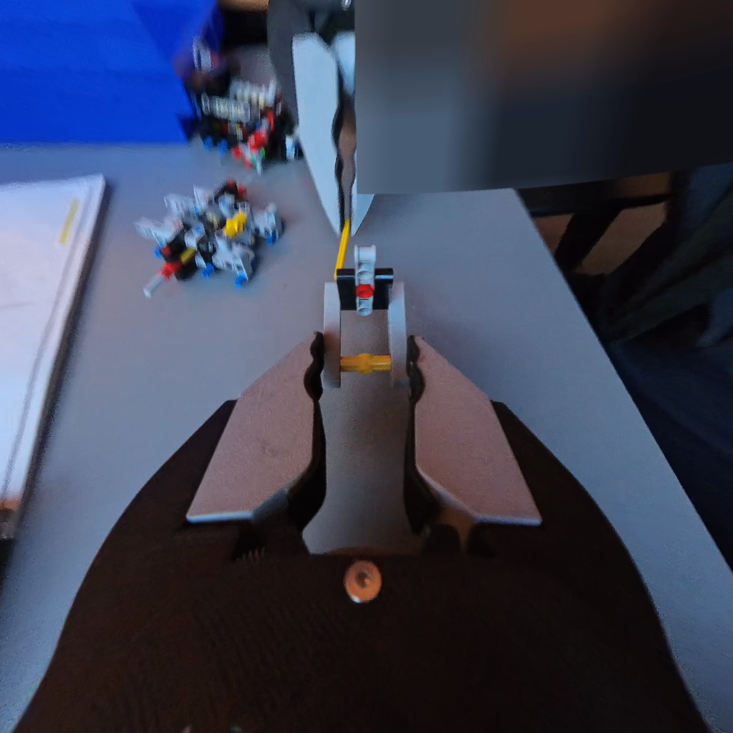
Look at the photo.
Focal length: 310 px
In terms of distance from the camera, does the spot at column 665, row 512 exceed the spot at column 609, row 546? Answer in JSON.
Answer: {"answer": true}
Pick the nearer of the spot at column 16, row 575 and the spot at column 493, row 249. Answer in JSON.
Answer: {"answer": "spot at column 16, row 575"}
Hey, which is nearer the camera, the spot at column 173, row 267 or the spot at column 442, row 395? Answer in JSON.
Answer: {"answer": "spot at column 442, row 395"}
For this image, determine the depth of the spot at column 178, row 214. Answer in centimetres. Answer in JSON.
Answer: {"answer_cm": 22.4}
